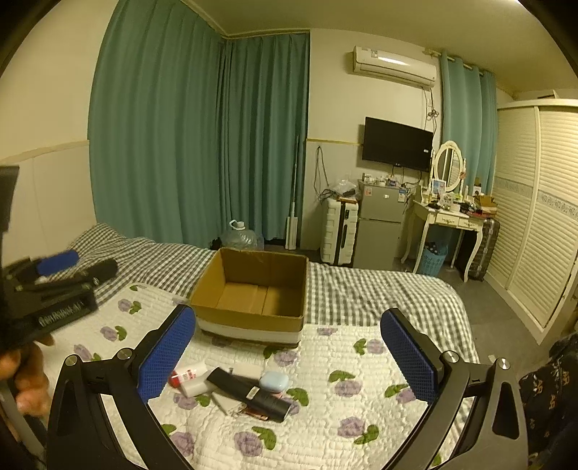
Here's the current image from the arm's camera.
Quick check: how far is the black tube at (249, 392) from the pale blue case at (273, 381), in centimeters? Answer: 5.5
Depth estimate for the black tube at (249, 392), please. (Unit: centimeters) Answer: 30.0
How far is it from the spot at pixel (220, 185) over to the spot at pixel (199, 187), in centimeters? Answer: 41.4
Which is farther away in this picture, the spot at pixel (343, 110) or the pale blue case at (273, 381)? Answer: spot at pixel (343, 110)
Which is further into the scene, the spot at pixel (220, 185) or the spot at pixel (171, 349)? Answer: spot at pixel (220, 185)
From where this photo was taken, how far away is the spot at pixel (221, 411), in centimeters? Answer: 27.7
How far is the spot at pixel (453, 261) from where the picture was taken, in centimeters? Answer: 202.0
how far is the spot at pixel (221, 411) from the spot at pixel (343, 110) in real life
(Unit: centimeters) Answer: 228.4
